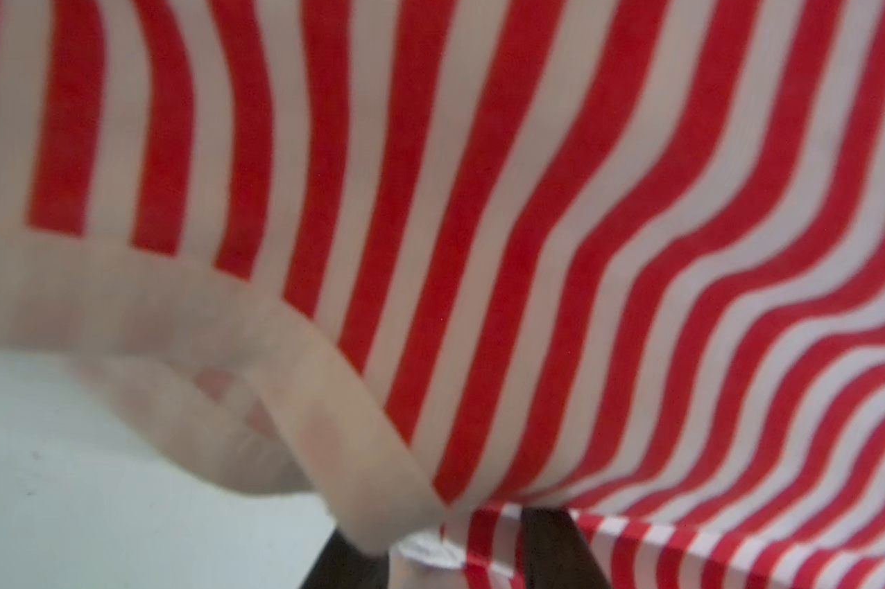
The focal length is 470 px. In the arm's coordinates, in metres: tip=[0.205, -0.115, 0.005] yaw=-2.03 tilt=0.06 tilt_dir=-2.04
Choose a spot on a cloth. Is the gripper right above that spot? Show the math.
Cloth: at (514, 116)
Where the gripper would land: (453, 513)
Error right in the picture ≈ 0.008 m
Error up in the picture ≈ 0.074 m
Picture right, in the arm's axes = (cos(yaw), sin(yaw)) = (cos(-2.03), sin(-2.03)) = (-0.443, -0.896)
Picture up, in the arm's axes = (-sin(yaw), cos(yaw)) = (0.896, -0.443)
Move = error right × picture right + error up × picture up = 0.008 × (-0.443, -0.896) + 0.074 × (0.896, -0.443) = (0.063, -0.040) m
New position = tip + move = (0.205, -0.115) + (0.063, -0.040) = (0.268, -0.155) m
Distance to move = √(0.063² + (-0.040)²) = 0.075 m
Lined up (within 0.02 m)? 0.075 ≥ 0.02, so no
